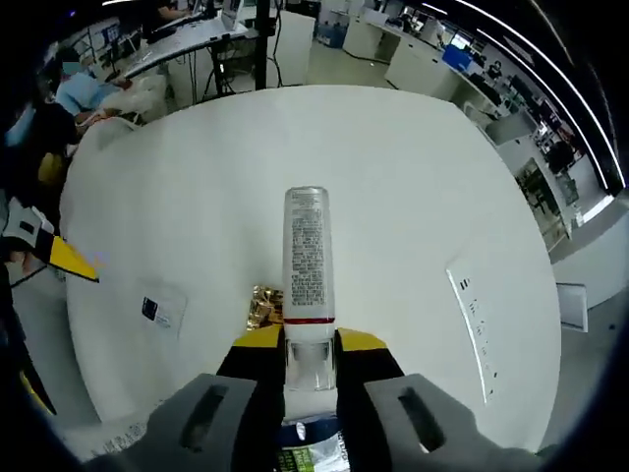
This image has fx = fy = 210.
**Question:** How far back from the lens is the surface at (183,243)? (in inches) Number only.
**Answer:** 8.2

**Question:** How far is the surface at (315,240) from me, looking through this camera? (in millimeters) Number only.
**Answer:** 119

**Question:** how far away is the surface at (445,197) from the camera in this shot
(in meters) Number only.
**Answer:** 0.306

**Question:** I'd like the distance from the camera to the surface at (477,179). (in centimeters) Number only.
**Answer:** 35.9

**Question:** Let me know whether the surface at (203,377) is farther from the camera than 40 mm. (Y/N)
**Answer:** Y

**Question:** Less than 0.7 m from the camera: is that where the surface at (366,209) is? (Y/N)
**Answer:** Y

